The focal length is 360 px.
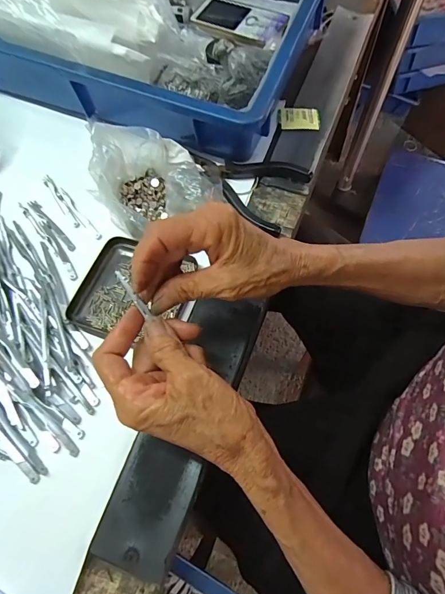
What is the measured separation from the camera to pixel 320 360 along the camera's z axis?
1.486 feet

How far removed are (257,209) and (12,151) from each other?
304mm

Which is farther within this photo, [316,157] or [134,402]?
[316,157]

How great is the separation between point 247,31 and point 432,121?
1.089 meters

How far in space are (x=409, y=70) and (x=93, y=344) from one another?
120.1 centimetres

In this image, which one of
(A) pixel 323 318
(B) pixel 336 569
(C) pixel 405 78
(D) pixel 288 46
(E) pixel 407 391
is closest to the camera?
(B) pixel 336 569

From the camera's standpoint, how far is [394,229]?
1025 millimetres

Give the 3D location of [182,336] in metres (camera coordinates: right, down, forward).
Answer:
(-0.027, 0.027, 0.245)

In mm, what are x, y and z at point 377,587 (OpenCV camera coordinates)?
(94, 175, 211)

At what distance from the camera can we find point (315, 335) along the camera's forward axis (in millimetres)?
462

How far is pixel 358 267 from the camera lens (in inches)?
10.97

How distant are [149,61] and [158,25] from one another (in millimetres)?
36

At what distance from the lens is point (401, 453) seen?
288 millimetres

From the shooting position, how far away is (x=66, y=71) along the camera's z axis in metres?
0.381

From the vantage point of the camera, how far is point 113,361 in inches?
8.59

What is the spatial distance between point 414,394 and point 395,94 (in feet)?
3.807

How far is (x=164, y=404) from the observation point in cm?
20.4

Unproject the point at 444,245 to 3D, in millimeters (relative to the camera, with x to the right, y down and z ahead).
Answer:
(190, -44, 308)

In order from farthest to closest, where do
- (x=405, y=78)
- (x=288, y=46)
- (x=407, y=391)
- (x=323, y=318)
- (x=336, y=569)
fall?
1. (x=405, y=78)
2. (x=323, y=318)
3. (x=288, y=46)
4. (x=407, y=391)
5. (x=336, y=569)

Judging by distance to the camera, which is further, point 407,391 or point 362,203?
point 362,203

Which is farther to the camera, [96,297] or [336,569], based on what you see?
[96,297]

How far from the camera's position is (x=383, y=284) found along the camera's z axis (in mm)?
297

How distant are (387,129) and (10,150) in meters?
1.481
